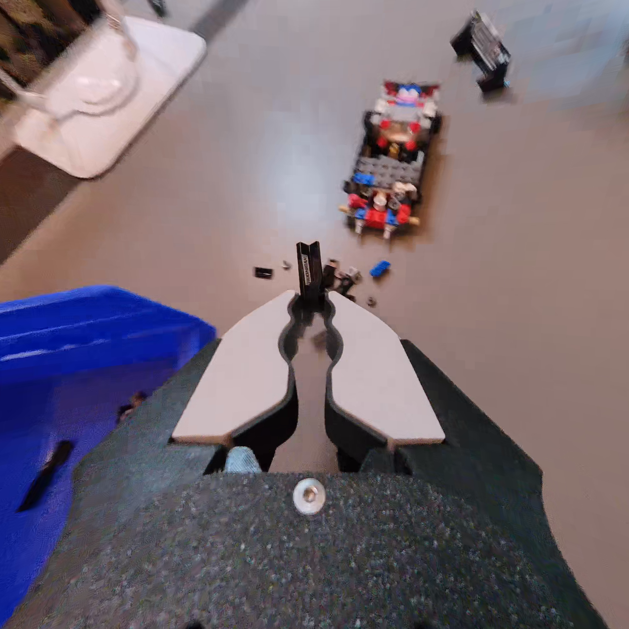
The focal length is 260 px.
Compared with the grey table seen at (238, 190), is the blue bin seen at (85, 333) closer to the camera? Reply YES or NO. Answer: YES.
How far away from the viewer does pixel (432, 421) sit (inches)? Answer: 2.6 in.
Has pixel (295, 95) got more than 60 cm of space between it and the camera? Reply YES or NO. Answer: NO.
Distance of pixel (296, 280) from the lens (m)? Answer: 0.223 m.
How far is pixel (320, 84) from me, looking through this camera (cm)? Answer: 27.4 cm.
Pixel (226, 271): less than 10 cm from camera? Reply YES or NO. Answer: NO.
